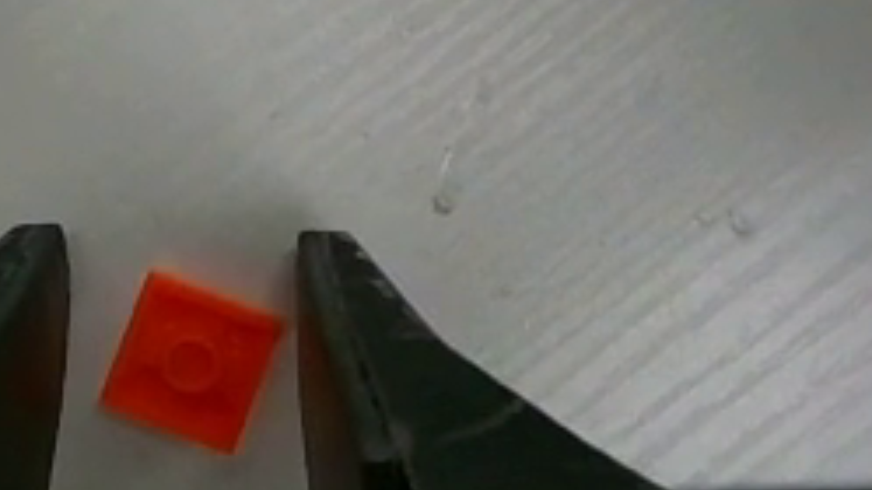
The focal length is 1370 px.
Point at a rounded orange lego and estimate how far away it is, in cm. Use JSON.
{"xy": [194, 355], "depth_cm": 15.2}
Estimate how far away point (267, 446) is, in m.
0.155
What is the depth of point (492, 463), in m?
0.084
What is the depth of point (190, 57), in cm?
15.4
